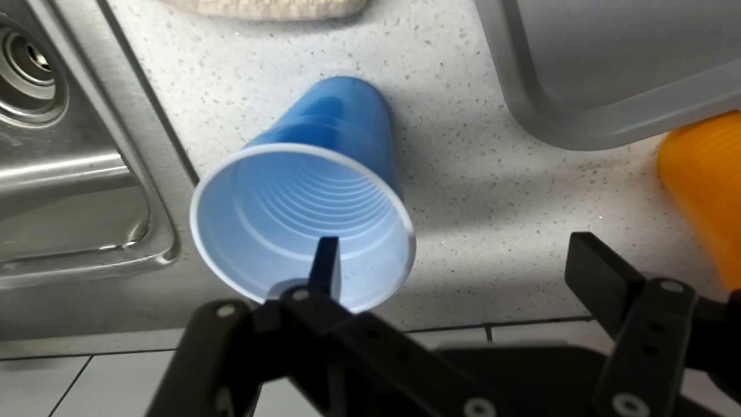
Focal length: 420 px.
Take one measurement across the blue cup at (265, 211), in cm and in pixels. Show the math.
Real size ~ 8.4 cm
Edges: (191, 227), (398, 183)
Size in pixels = sqrt((398 - 191)**2 + (227 - 183)**2) = 212 px
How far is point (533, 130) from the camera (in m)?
0.246
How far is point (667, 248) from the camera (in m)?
0.311
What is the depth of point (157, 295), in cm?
38.0
